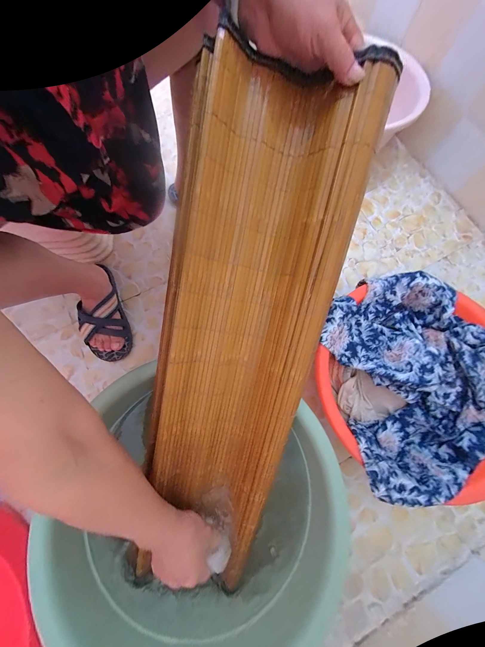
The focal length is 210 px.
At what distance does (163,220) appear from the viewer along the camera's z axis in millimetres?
631

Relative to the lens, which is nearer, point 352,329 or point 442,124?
point 352,329

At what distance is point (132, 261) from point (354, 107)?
1.879 feet

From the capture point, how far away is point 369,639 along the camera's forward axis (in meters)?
0.387

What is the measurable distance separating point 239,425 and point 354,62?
477mm

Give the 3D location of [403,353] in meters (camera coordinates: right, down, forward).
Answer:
(0.307, 0.057, 0.403)

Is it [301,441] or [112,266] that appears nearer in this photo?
[301,441]

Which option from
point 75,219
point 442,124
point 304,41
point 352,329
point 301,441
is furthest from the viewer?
point 442,124

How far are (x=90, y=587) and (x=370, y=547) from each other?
0.508m

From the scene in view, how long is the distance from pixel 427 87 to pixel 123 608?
123.2 centimetres

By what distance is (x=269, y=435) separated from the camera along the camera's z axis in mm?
317

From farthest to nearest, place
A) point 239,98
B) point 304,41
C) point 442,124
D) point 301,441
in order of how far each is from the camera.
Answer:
1. point 442,124
2. point 301,441
3. point 239,98
4. point 304,41

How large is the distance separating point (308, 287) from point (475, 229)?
73.5 cm

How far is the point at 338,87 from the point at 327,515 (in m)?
0.572

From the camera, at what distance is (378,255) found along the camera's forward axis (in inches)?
24.34

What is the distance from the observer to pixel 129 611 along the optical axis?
32.3 centimetres

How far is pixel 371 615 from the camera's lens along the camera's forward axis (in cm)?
40.0

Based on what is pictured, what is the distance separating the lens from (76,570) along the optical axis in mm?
312

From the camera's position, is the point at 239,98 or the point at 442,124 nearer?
the point at 239,98

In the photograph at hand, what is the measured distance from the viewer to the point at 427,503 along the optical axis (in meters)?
0.333

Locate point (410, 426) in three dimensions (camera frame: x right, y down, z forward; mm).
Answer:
(331, 203, 418)

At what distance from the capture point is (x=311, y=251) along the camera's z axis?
0.273 m

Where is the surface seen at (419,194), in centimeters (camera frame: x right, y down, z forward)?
(54.8, -39.7, 65.5)
